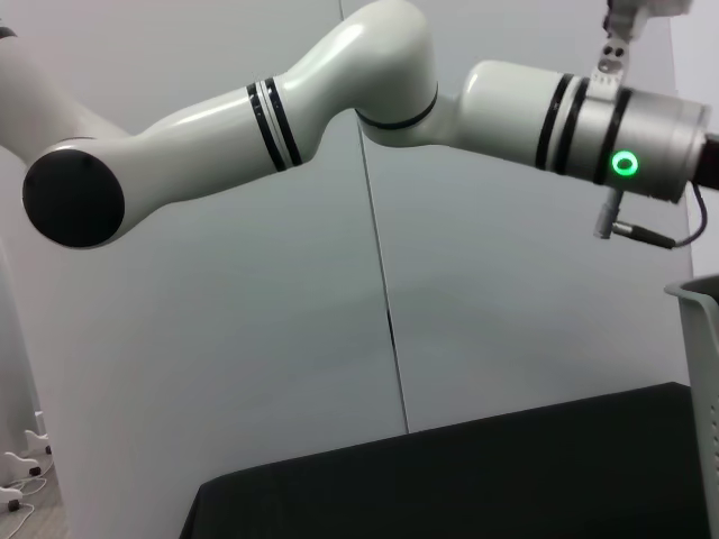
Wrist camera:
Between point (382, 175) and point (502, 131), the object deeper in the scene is point (382, 175).
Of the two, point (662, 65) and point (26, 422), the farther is point (26, 422).
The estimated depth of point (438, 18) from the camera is 76.8 cm.
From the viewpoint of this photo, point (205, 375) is 79.0 cm away.
